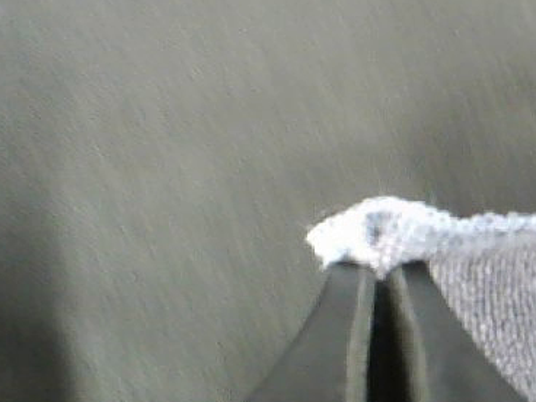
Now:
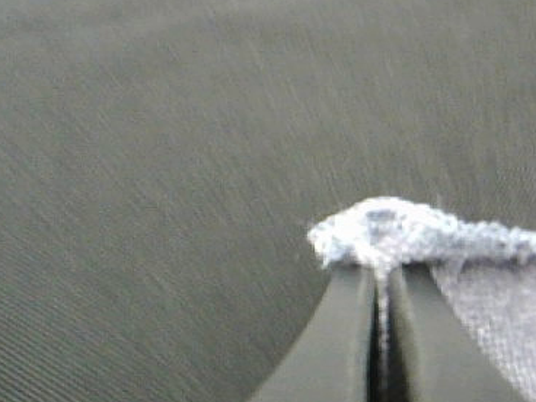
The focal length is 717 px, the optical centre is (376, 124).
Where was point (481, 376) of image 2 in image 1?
on the gripper
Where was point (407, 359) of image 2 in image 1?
on the gripper
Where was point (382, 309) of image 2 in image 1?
moved
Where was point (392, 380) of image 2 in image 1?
on the gripper
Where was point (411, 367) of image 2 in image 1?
on the gripper
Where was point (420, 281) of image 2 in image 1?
on the gripper
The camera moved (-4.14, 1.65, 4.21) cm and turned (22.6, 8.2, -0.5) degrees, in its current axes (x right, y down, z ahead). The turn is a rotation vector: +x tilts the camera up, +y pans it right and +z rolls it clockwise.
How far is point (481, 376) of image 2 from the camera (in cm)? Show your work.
In image 1: it moves with the camera, so can't triangulate
Estimated depth ~ 8.2 cm
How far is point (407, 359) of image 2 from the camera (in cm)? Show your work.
In image 1: it moves with the camera, so can't triangulate
Estimated depth ~ 8.8 cm
